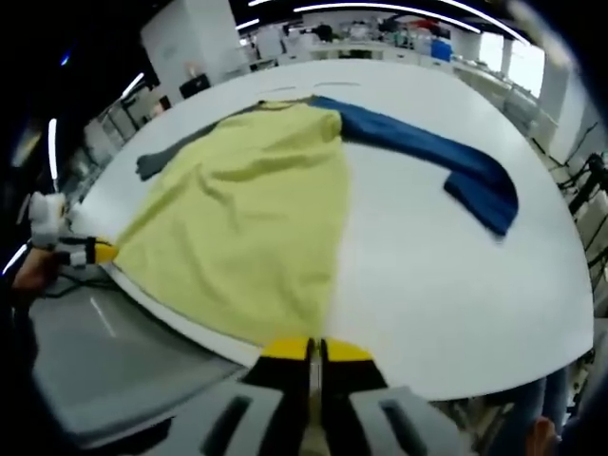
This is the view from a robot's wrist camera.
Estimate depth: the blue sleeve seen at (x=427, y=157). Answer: 7.5 inches
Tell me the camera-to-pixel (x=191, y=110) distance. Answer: 22.7 inches
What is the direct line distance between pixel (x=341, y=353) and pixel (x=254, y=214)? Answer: 5.6 inches
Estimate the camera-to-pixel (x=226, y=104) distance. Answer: 17.7 inches
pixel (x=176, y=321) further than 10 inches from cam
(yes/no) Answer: no
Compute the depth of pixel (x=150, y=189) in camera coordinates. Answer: 10.9 inches
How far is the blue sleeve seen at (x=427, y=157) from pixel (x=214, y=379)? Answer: 11.9 inches
